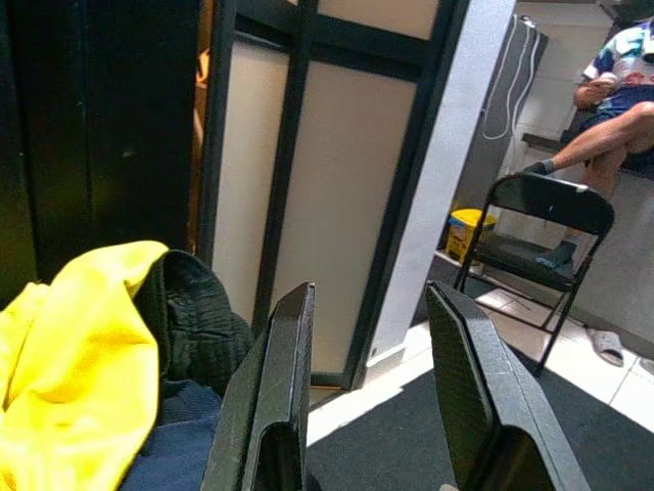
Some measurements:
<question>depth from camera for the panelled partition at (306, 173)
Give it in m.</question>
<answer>0.937 m</answer>
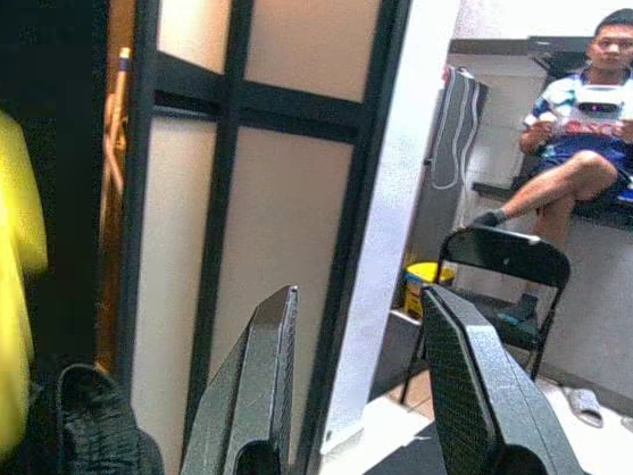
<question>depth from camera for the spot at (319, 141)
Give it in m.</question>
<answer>0.955 m</answer>
